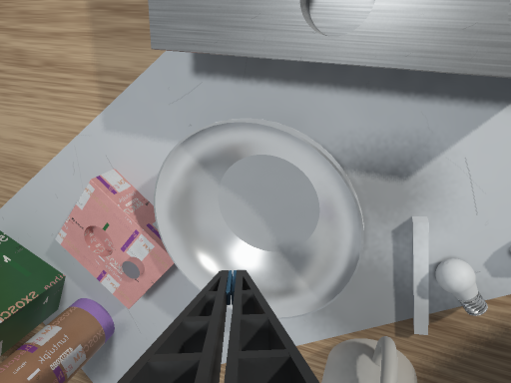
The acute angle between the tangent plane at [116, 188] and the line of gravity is 0 deg.
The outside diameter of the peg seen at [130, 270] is 0.018 m.
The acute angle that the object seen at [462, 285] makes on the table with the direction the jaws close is 53 deg.
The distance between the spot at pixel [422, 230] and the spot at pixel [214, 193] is 0.153 m.
